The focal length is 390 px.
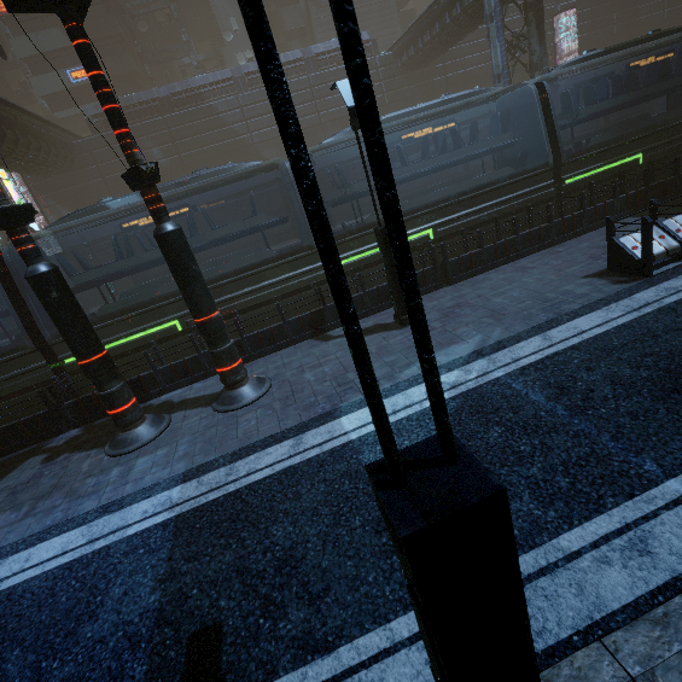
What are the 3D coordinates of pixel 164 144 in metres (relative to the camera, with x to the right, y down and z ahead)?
(-13.90, -15.54, 30.31)

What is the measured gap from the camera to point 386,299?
11.2 metres

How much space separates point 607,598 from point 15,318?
43.5 ft

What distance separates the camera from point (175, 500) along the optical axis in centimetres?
621

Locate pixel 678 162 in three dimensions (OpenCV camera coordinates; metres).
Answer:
(10.75, -5.68, 12.18)

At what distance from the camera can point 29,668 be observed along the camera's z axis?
4.32 m

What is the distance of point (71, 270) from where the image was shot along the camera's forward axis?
1082cm

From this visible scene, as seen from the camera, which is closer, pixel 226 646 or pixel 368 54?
pixel 226 646

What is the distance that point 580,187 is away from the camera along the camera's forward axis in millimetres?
13261

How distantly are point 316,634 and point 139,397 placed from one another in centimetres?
838

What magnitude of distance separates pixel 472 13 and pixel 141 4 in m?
31.4

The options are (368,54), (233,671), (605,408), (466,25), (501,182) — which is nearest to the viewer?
(233,671)

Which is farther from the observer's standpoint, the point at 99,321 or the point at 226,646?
the point at 99,321

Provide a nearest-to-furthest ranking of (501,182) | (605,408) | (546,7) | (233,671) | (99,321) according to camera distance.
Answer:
(233,671) → (605,408) → (99,321) → (501,182) → (546,7)

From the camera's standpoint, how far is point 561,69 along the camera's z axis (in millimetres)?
12880

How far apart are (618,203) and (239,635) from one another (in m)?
14.7

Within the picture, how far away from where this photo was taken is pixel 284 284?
463 inches

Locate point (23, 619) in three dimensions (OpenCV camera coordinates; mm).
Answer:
(-4021, 3532, 4953)

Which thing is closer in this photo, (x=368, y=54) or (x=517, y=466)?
(x=517, y=466)

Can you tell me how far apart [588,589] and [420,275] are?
8835 mm

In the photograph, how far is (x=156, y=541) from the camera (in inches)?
217

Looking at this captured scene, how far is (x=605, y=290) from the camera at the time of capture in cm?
831

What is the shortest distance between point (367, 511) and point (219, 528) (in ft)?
6.98
